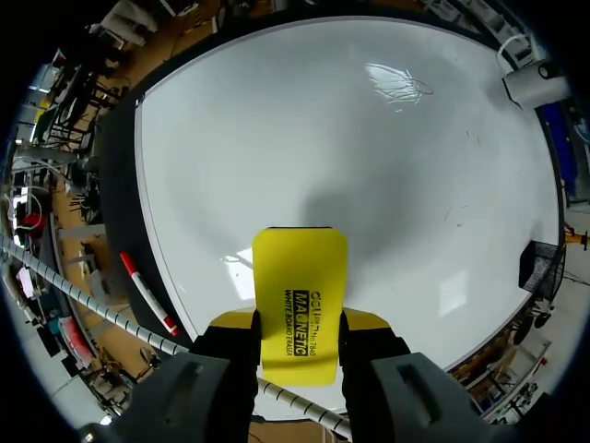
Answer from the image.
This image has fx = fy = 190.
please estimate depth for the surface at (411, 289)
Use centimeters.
18.0 cm

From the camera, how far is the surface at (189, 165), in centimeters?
18.4 cm

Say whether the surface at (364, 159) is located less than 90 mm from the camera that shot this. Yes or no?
no

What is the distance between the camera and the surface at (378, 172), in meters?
0.173 m

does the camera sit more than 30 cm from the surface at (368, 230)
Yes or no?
no

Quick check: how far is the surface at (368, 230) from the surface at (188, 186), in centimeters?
19.3 cm

